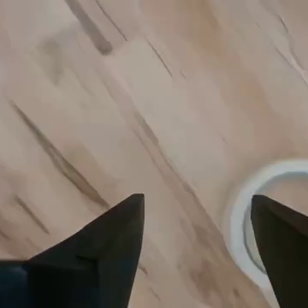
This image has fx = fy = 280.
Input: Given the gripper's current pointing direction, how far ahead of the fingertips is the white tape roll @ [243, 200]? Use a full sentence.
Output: The white tape roll @ [243, 200] lies ahead of the gripper tips, along the gripper axis, by 7.8cm.
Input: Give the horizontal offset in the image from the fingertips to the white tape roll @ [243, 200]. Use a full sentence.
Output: The horizontal offset in the image from the tool tip to the white tape roll @ [243, 200] is 3.9cm right.
